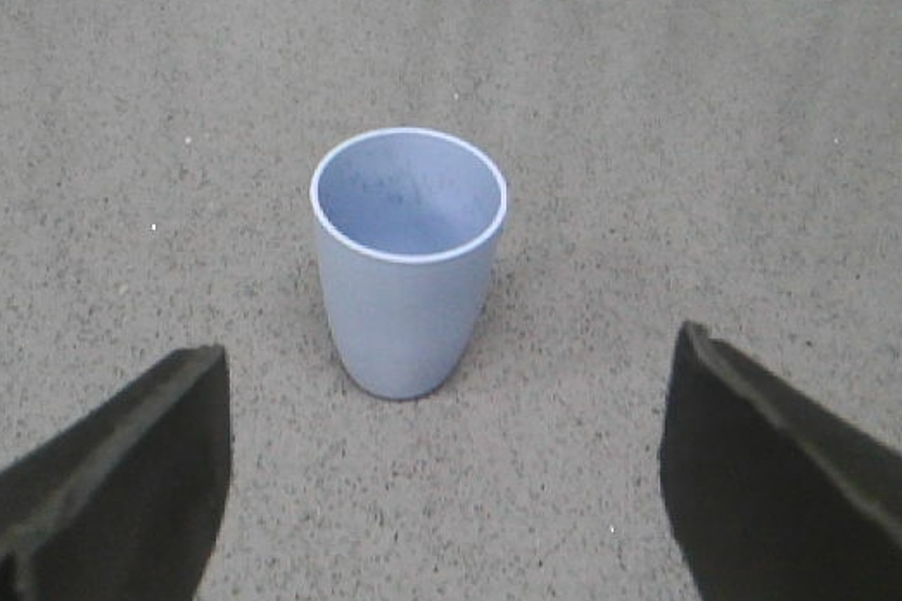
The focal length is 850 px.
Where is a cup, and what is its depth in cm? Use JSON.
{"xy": [408, 202], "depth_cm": 38.1}
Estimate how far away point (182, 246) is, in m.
0.443
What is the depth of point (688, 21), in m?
0.661
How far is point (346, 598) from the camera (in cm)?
31.8
